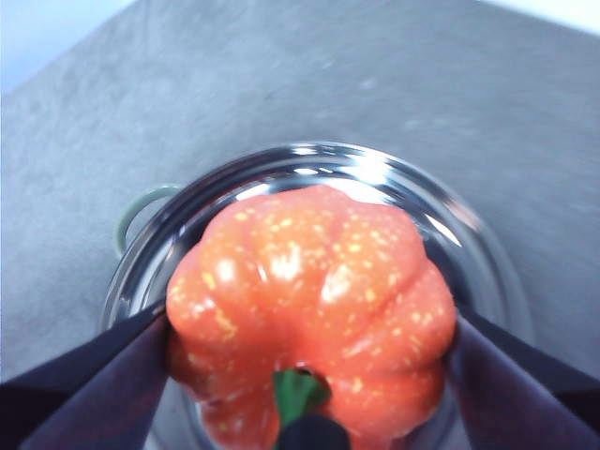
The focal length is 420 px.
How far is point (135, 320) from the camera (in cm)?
10.8
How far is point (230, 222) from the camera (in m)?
0.118
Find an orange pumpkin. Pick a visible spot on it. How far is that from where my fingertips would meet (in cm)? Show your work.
Where the fingertips would meet: pixel (306, 305), depth ≈ 13.4 cm
Orange pumpkin: pixel (313, 278), depth ≈ 10.4 cm
Ahead = object depth − fingertip depth = 10.4 − 13.4 = -3.0 cm
Right of the fingertips ≈ 0.2 cm
Down from the fingertips ≈ -1.2 cm
Distance = √(ahead² + right² + down²) = √((-3.0)² + 0.2² + (-1.2)²) = 3.2 cm
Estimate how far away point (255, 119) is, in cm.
50.9
